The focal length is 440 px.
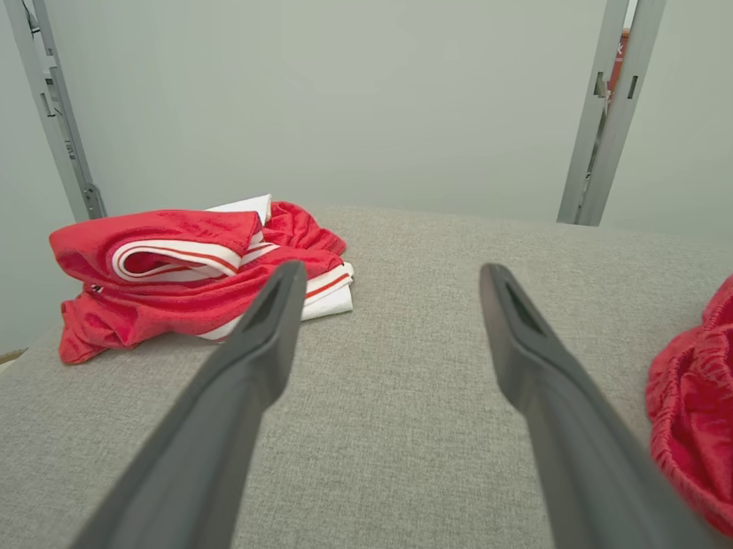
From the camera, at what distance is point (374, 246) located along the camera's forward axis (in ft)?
1.36

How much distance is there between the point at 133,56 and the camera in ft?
2.48

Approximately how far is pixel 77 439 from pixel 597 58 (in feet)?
2.53

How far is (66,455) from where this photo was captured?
0.24 m

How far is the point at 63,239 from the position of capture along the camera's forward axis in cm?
29.0

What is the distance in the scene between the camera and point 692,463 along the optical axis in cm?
20.6

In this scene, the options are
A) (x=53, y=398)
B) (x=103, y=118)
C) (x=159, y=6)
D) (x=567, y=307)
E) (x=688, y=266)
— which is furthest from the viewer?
(x=103, y=118)

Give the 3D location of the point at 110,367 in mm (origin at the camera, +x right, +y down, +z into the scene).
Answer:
(-172, 62, 293)

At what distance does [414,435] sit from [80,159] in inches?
37.71

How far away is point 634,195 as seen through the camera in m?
0.72

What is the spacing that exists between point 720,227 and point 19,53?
112.3cm

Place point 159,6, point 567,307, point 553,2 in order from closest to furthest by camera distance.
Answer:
point 567,307, point 553,2, point 159,6

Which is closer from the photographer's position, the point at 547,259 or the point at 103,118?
the point at 547,259

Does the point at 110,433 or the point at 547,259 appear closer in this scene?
the point at 110,433

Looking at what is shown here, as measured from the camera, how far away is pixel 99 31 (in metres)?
0.74

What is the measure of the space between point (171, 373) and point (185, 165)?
674 millimetres

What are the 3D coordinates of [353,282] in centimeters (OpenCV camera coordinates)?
(-1.1, 0.6, 36.3)

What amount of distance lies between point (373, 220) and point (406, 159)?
1.084 feet

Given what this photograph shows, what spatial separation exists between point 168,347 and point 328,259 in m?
0.13

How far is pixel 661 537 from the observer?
0.168ft

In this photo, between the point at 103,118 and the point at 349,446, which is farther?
the point at 103,118

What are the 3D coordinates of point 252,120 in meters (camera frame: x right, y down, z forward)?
(-0.209, -0.282, 0.779)

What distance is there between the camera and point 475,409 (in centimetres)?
25.5
